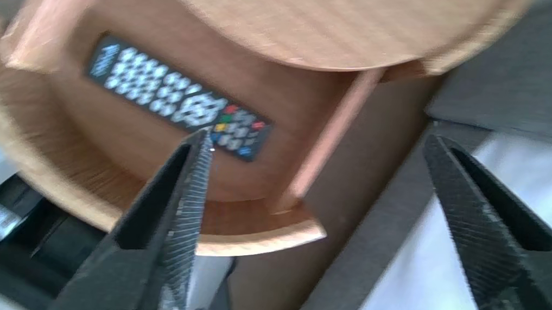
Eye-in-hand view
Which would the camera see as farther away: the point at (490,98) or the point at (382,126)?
point at (382,126)

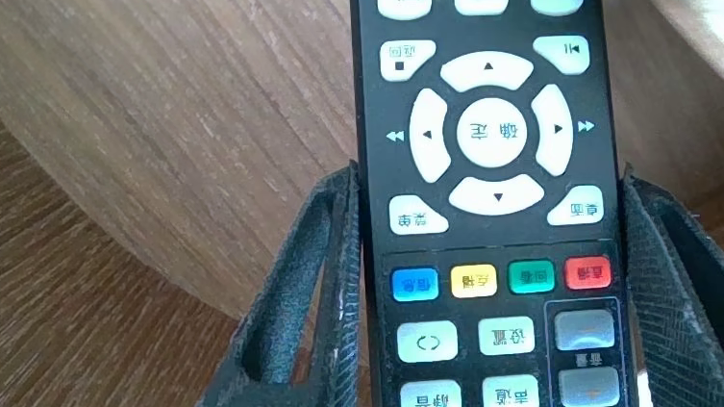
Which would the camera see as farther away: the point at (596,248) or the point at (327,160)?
point at (327,160)

